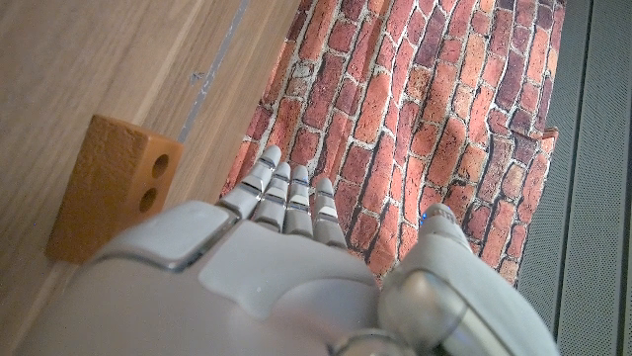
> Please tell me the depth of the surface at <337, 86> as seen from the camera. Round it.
57 centimeters
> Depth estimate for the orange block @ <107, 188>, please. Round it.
15 centimeters
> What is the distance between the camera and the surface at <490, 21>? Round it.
69 centimeters
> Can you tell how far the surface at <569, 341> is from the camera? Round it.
98 centimeters
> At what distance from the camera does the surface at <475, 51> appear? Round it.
67 centimeters
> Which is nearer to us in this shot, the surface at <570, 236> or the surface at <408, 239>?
the surface at <408, 239>
